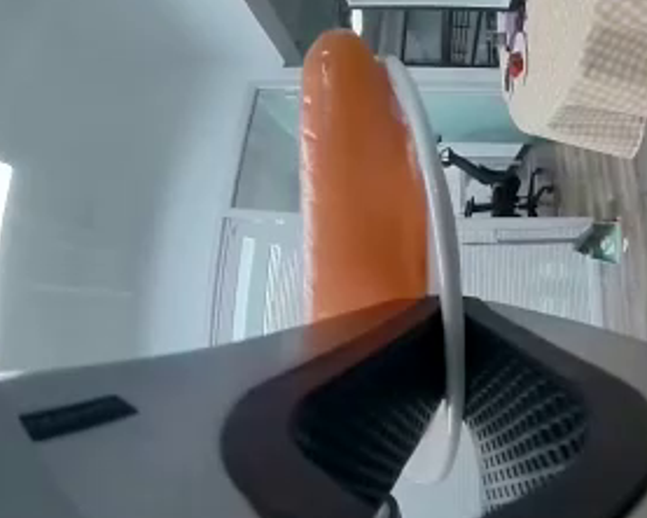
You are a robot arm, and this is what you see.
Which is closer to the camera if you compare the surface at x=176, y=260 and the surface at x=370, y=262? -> the surface at x=370, y=262
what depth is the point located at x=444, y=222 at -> 9.7 centimetres
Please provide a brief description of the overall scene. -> A gripper with dark, ribbed fingers holds a thin, curved white object, with a large, glossy orange form beside it. The view is turned sideways, and the room behind contains a cloth-covered table, a black swivel chair and glazed partitions.
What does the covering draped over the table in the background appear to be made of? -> Checkered fabric or a similar sheet material
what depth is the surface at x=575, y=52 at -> 36.4 centimetres
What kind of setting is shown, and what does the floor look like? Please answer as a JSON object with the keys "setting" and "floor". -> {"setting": "indoor room", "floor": "brownish, wood-look"}
